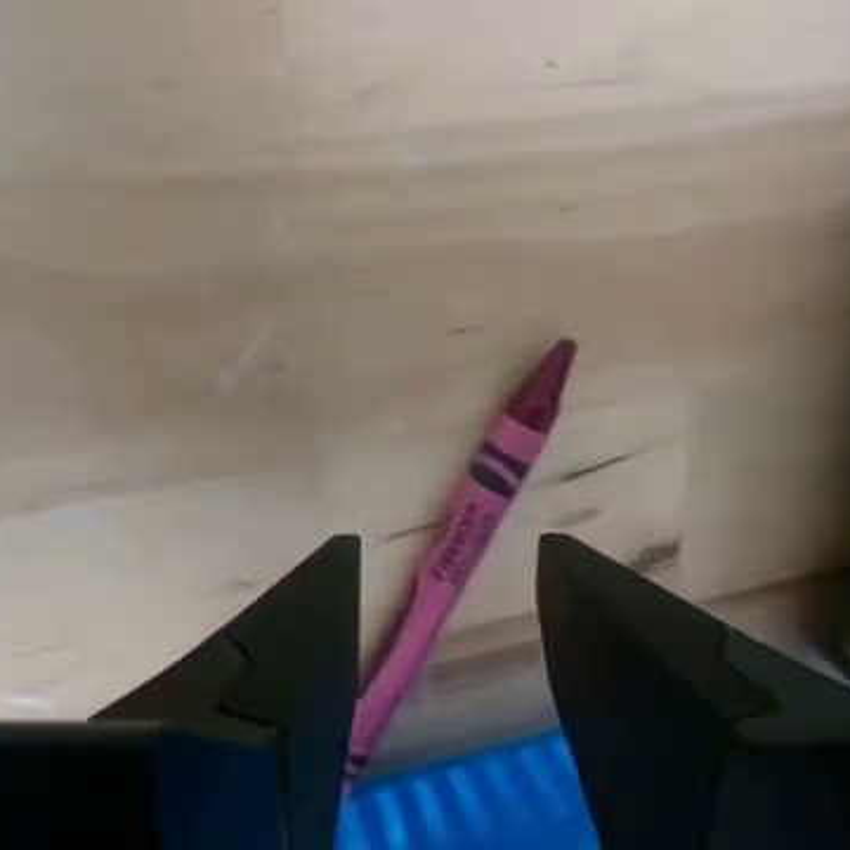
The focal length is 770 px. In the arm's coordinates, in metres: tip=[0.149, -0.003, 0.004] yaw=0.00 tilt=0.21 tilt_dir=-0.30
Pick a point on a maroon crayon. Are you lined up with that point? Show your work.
Maroon crayon: pixel (466, 525)
Going straight down, the gripper lands at: (426, 499)
Offset right in the picture ≈ 0.007 m
Offset up in the picture ≈ -0.005 m
Picture right, in the arm's axes = (cos(yaw), sin(yaw)) = (cos(0.00), sin(0.00)) = (1.000, 0.000)
Picture up, in the arm's axes = (-sin(yaw), cos(yaw)) = (0.000, 1.000)
Move = offset right × picture right + offset up × picture up = 0.007 × (1.000, 0.000) + (-0.005) × (0.000, 1.000) = (0.007, -0.005) m
Goal = tip + move = (0.149, -0.003) + (0.007, -0.005) = (0.156, -0.008) m
Distance to move = √(0.007² + (-0.005)²) = 0.009 m
Lined up (within 0.02 m)? 0.009 < 0.02, so yes
